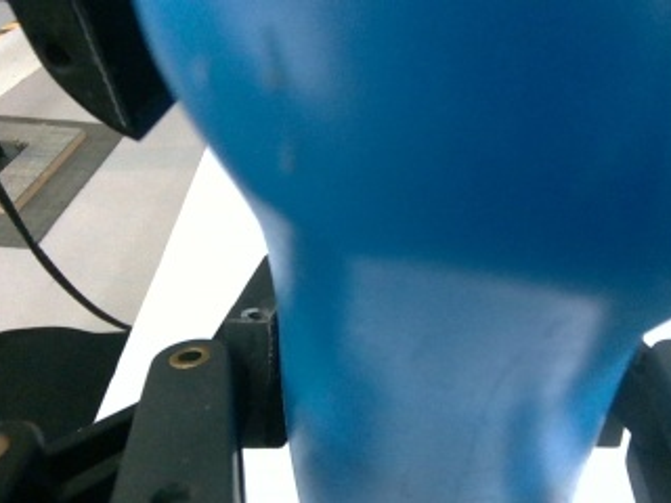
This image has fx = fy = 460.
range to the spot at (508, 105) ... 40 mm
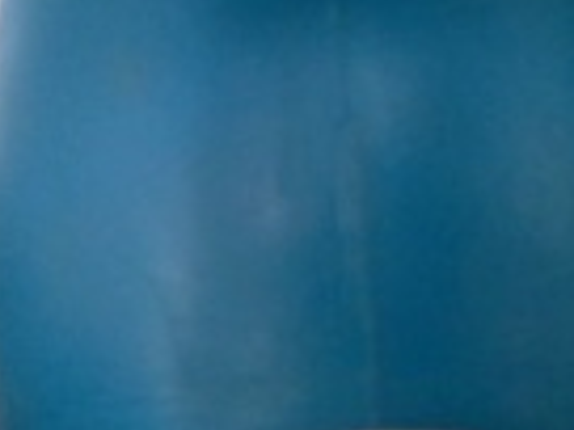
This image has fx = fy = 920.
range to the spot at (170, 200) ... 60 mm
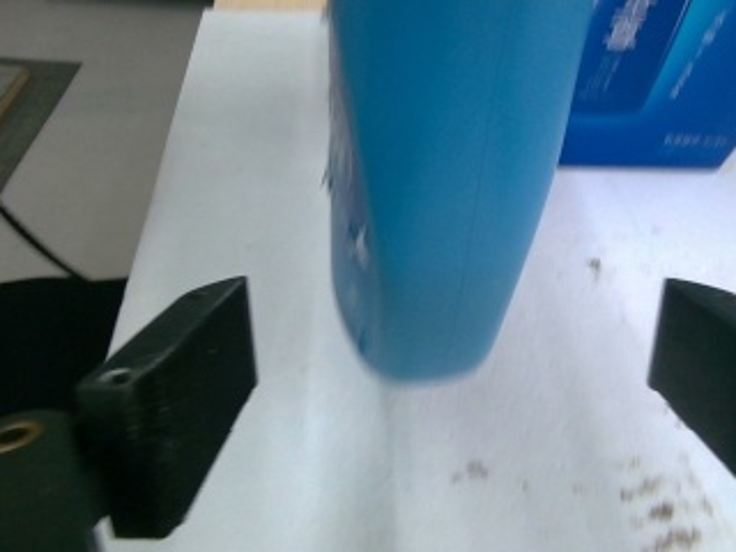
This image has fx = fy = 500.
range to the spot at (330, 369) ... 238 mm
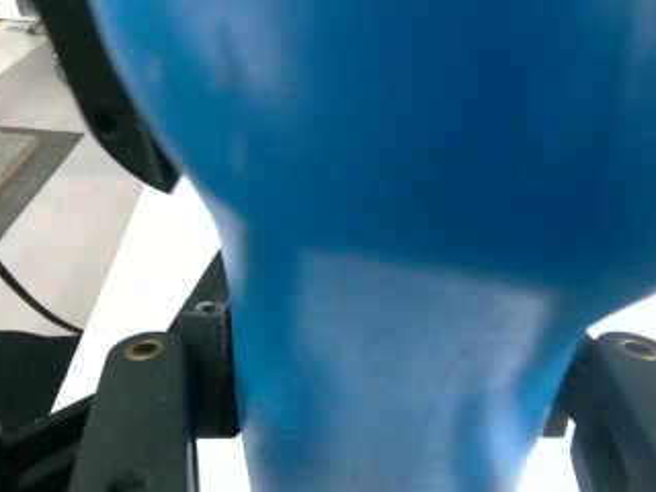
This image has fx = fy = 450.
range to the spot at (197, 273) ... 257 mm
